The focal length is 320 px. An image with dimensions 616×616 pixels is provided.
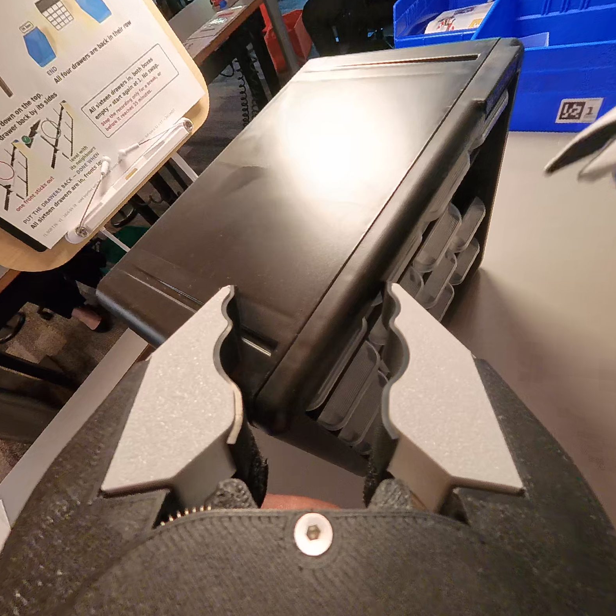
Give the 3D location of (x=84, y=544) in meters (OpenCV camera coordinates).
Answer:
(-0.037, 0.040, 0.052)

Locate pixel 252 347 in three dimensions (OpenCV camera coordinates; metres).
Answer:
(-0.024, 0.018, 0.137)

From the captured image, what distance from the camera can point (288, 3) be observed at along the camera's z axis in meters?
3.579

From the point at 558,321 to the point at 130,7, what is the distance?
1.846 feet

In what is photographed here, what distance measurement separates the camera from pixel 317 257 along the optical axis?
15.0 centimetres

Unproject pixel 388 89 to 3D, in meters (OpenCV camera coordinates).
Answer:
(0.051, -0.136, 0.205)

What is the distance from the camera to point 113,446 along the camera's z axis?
0.221 feet

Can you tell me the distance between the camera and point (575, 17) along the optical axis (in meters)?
0.467

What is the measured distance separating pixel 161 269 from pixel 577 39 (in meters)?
0.681

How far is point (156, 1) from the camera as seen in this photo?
3.759m

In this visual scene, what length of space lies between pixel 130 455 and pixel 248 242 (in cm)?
12.5

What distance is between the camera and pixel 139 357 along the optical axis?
1.513 feet

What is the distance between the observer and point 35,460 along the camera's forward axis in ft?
1.374

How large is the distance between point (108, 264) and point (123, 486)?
2.175 m

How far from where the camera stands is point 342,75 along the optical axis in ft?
0.768

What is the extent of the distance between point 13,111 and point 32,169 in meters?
0.050

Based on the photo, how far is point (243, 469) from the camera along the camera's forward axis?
2.95 inches

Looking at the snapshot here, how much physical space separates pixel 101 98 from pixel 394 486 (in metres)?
0.475

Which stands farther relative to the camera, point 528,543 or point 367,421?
point 367,421

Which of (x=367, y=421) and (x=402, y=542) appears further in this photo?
(x=367, y=421)
